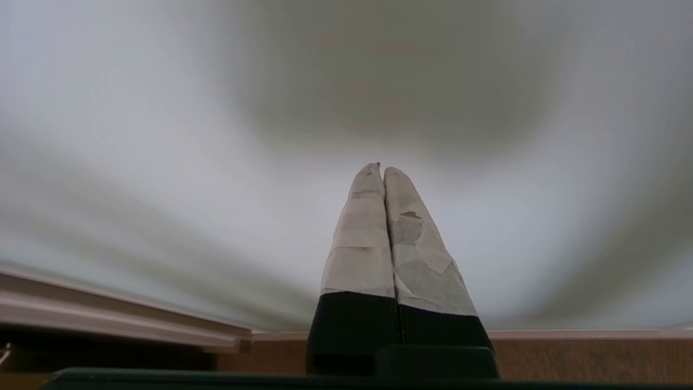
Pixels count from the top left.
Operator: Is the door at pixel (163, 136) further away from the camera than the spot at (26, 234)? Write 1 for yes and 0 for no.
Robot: 0
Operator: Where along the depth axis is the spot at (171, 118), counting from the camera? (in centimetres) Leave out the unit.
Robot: 16.0
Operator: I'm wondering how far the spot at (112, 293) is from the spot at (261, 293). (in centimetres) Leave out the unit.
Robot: 19.9
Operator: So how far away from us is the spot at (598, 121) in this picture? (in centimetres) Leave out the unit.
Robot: 16.2
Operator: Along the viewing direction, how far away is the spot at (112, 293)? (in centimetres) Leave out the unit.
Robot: 46.2
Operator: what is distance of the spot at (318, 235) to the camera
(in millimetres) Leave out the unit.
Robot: 287
